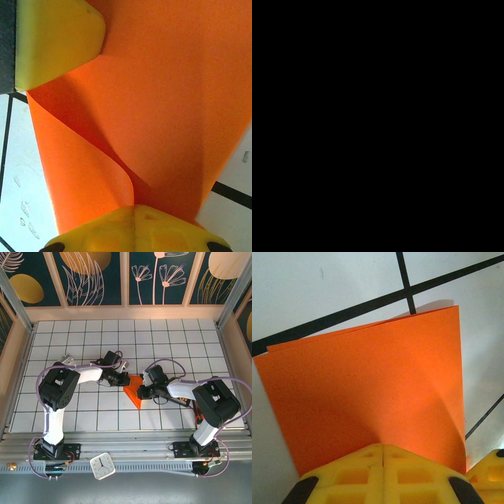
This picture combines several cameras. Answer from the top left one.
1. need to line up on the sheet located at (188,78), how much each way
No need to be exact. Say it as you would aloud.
right by two centimetres / up by five centimetres
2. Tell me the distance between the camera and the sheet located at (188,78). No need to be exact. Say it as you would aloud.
eight centimetres
